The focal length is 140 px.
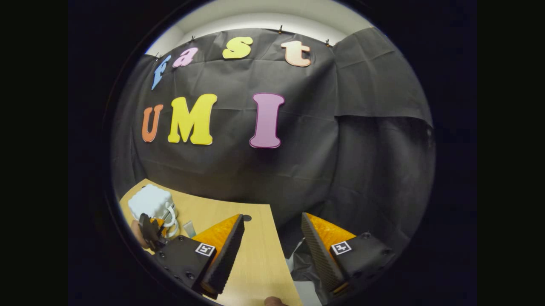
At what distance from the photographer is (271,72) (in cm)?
63.5

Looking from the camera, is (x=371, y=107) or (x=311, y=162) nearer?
(x=371, y=107)

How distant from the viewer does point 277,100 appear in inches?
25.83

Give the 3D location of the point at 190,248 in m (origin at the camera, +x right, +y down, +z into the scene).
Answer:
(-0.051, 0.061, 0.064)

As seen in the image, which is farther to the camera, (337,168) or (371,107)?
(337,168)

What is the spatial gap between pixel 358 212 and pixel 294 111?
2.507ft

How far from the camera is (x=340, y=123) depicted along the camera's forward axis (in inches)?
31.01

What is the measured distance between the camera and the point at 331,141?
2.645ft

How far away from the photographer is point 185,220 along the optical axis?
0.550m

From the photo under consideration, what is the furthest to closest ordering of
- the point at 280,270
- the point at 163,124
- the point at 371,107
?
1. the point at 163,124
2. the point at 371,107
3. the point at 280,270

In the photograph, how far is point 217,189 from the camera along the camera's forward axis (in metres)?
0.766

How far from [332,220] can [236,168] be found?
2.493 ft

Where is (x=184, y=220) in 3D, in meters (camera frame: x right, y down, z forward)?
(-0.419, 0.306, 0.551)

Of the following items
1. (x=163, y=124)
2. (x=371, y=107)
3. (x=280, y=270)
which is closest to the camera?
(x=280, y=270)

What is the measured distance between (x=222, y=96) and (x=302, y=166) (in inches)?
25.43

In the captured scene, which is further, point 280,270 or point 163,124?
point 163,124

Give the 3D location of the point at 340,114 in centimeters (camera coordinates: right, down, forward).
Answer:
(45.3, -36.6, 74.7)

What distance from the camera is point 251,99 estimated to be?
2.130 feet

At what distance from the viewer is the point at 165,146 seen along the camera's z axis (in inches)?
27.29

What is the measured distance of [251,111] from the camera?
0.657 meters

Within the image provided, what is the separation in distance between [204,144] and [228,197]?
1.226 feet

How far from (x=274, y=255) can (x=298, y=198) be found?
48.1 centimetres

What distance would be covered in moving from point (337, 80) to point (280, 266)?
47.24 inches
